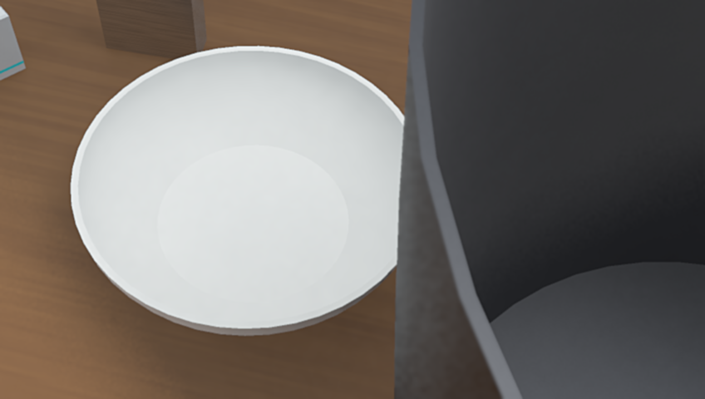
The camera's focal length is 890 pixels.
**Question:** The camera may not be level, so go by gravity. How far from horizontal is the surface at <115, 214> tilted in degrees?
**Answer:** 44°

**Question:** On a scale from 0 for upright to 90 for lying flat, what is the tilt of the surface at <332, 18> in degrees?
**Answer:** 90°

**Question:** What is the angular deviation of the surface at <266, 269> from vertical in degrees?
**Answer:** 90°

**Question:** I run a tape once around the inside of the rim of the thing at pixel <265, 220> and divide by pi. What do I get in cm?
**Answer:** 11.6 cm

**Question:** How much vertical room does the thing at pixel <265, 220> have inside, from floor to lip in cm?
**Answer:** 2.9 cm

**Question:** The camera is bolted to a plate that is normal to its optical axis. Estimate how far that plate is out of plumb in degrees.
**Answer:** 54°

